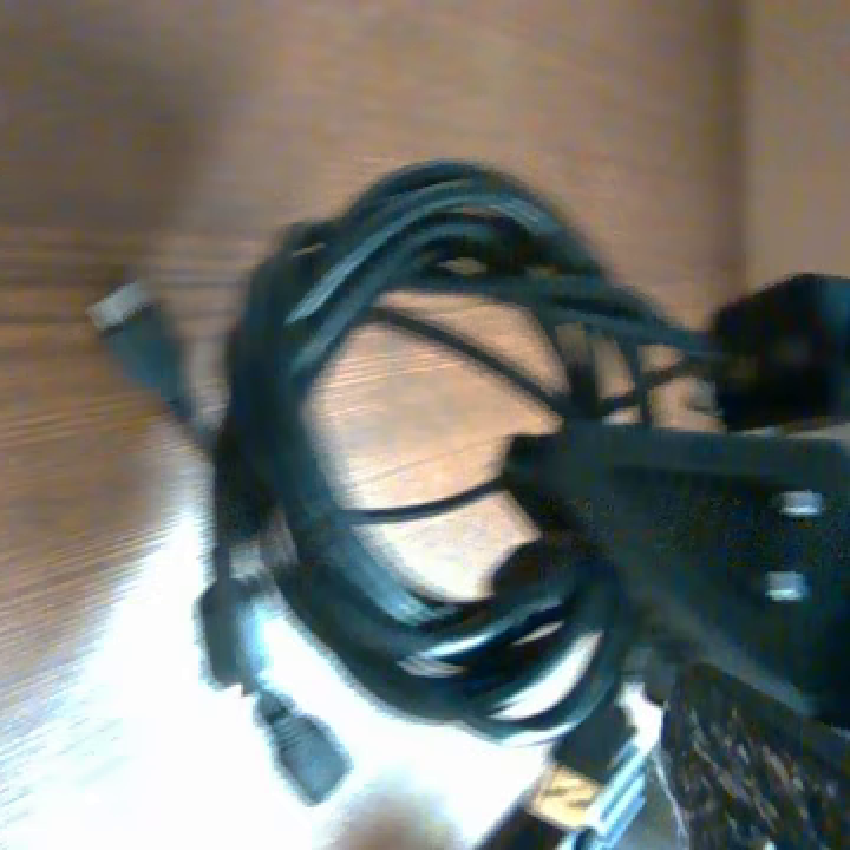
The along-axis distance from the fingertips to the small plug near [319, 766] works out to 0.06 m.
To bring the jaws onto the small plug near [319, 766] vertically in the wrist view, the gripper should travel 0.08 m down.
